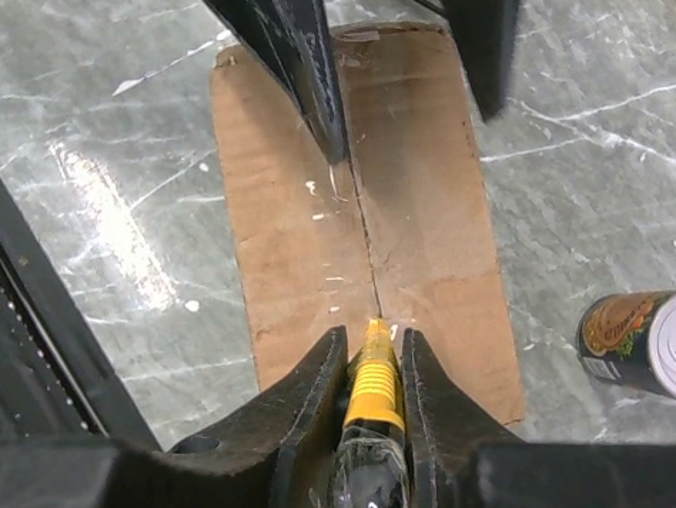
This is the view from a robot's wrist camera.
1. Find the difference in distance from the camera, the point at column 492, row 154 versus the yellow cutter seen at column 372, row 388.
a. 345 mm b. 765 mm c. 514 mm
a
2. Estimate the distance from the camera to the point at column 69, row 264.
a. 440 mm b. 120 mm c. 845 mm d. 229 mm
a
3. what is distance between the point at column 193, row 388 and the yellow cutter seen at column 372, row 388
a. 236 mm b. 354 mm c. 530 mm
b
